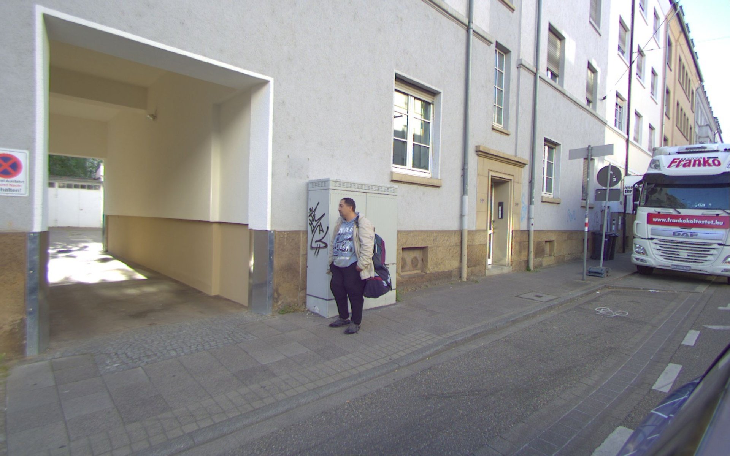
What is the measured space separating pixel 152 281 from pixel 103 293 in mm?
1141

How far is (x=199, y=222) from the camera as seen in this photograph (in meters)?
6.76

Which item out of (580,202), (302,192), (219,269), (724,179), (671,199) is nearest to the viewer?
(302,192)

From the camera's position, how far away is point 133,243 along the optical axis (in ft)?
33.5

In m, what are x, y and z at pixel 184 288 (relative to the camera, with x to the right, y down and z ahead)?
(-3.13, 1.11, 6.73)

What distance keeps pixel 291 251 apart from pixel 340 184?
3.74ft

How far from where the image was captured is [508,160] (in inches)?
383

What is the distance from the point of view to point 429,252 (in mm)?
7552

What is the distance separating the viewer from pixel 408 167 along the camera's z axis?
737cm

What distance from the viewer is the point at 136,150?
380 inches

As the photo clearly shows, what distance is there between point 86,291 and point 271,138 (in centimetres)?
409

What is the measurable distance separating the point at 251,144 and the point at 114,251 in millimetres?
9283

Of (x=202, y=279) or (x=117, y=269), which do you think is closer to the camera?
(x=202, y=279)

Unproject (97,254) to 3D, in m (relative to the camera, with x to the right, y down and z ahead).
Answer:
(-7.92, 0.91, 11.41)

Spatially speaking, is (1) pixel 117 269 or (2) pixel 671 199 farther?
(2) pixel 671 199

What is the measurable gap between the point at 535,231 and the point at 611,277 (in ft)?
6.89

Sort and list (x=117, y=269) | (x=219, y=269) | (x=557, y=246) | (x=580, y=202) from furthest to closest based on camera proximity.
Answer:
(x=580, y=202)
(x=557, y=246)
(x=117, y=269)
(x=219, y=269)

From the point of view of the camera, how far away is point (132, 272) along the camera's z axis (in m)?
8.21

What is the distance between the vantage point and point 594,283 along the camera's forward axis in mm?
8565

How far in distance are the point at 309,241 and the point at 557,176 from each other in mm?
10231

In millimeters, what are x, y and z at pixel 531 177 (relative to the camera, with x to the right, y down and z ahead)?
(4856, -1260, 10718)

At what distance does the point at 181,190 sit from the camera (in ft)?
23.8

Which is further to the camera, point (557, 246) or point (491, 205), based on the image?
point (557, 246)
